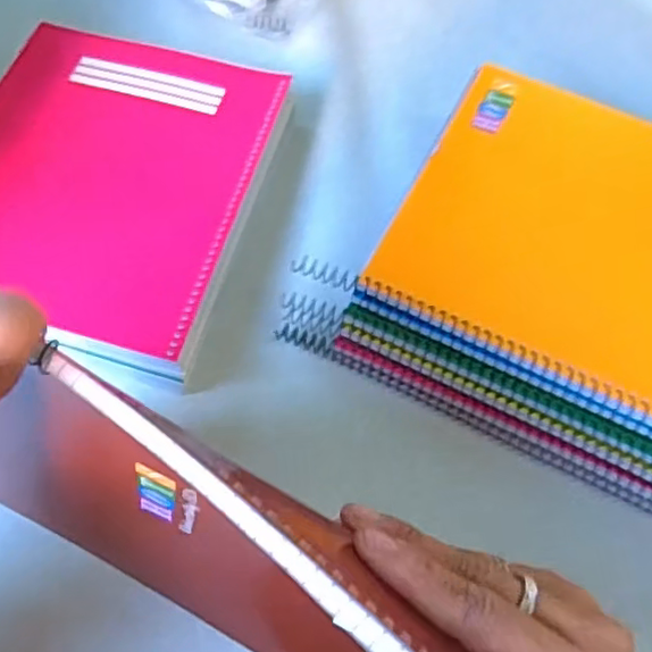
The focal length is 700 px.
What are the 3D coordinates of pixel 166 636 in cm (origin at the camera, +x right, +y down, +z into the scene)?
(-8.5, 16.4, 35.0)

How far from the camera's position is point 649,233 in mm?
454

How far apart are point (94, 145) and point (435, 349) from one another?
27.0 centimetres

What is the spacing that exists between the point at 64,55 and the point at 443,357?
1.166 feet

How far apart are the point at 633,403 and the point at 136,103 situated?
370mm

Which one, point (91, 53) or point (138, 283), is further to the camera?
point (91, 53)

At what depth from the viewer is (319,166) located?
536 millimetres

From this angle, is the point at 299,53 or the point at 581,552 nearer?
the point at 581,552

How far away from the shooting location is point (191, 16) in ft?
1.996

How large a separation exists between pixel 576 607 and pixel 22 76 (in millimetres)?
480

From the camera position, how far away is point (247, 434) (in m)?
0.410

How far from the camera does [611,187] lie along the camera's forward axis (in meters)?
0.464

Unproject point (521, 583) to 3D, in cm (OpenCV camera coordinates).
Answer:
(6.2, 8.5, 23.9)

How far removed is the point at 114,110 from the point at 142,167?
0.054 meters

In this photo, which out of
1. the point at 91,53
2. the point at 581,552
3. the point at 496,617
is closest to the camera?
the point at 496,617

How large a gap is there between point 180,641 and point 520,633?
200 mm

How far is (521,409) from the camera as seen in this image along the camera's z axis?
415mm

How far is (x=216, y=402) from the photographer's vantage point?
0.418 m

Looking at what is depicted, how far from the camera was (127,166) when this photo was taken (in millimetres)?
477

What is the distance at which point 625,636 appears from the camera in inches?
9.27

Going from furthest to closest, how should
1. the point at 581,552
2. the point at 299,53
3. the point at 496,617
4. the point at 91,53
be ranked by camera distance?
the point at 299,53, the point at 91,53, the point at 581,552, the point at 496,617

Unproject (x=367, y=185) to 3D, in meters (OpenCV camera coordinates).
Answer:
(0.025, -0.099, 0.533)

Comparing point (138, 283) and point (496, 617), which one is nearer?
point (496, 617)
